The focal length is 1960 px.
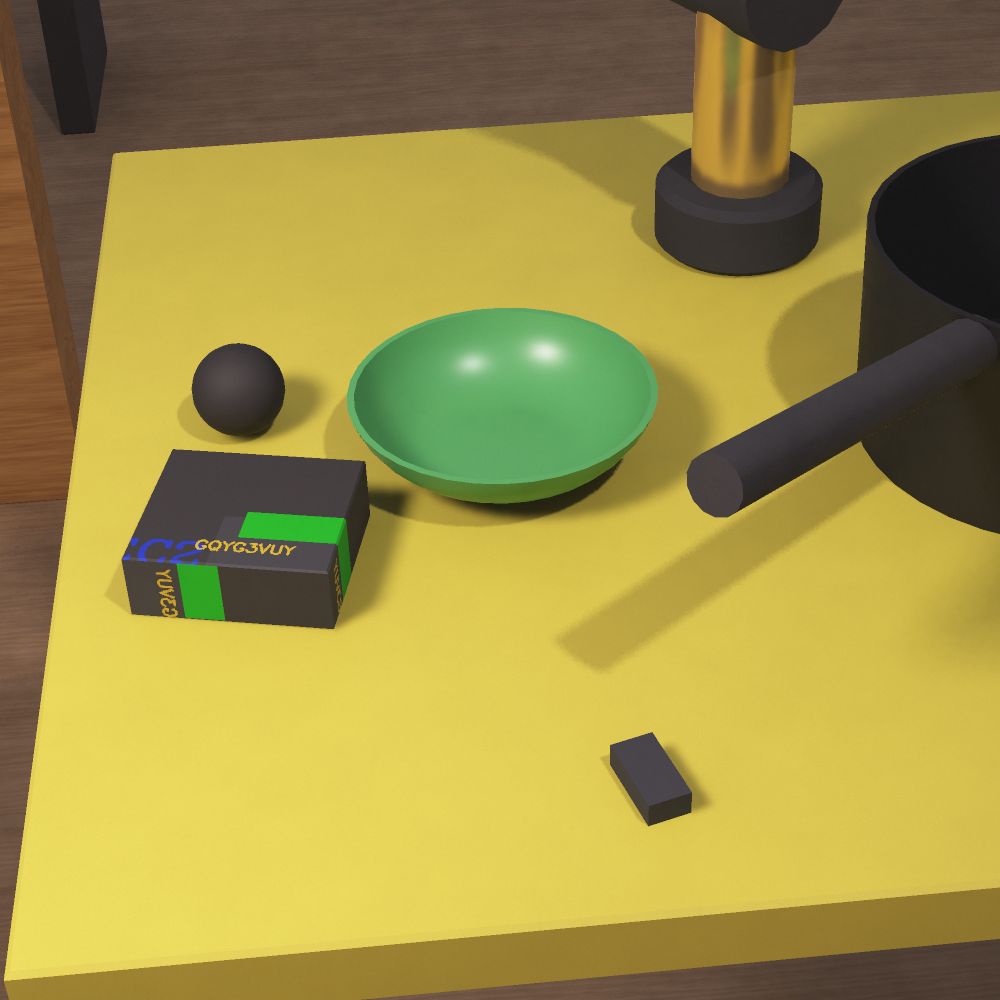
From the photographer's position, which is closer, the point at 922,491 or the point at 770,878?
the point at 770,878

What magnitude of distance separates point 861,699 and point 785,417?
4.85 inches

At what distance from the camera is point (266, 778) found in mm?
686

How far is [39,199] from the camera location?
218.7 cm

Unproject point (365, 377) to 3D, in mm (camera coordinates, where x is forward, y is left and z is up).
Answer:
(831, 57, 52)

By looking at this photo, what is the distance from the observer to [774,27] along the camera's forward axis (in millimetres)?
867

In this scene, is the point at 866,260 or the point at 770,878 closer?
the point at 770,878

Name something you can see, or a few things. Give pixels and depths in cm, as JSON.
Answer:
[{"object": "bowl", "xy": [502, 403], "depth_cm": 85.7}, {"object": "ball", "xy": [238, 389], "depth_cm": 82.3}]

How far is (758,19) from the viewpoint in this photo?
85.9 cm

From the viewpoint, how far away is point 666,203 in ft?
3.086

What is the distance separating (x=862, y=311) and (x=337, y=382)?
23.5 centimetres

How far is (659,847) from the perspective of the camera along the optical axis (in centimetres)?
65.5

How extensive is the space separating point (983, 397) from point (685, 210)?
0.751 feet

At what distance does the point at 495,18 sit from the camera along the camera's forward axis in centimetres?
343.0

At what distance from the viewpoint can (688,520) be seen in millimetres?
795

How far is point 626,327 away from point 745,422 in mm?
91

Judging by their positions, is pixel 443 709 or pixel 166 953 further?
pixel 443 709

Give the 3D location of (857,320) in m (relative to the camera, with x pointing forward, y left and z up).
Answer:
(0.909, -0.166, 0.083)
